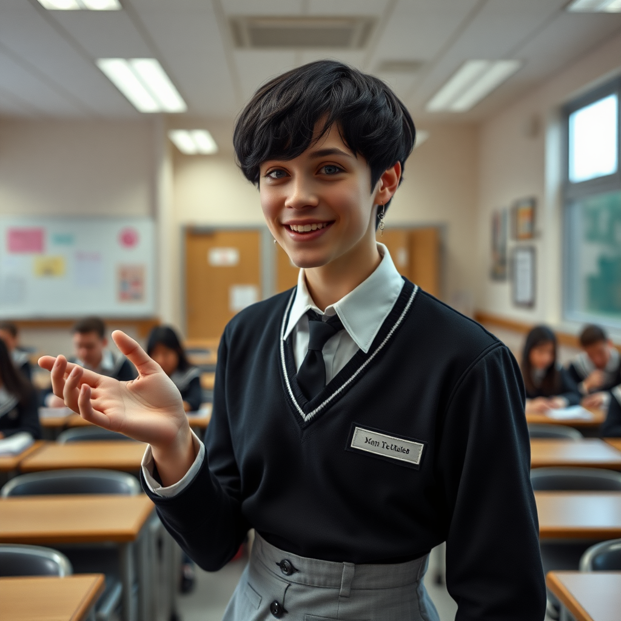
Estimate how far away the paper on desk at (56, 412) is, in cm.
374.8
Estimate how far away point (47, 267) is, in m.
6.777
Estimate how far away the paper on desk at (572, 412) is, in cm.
365.6
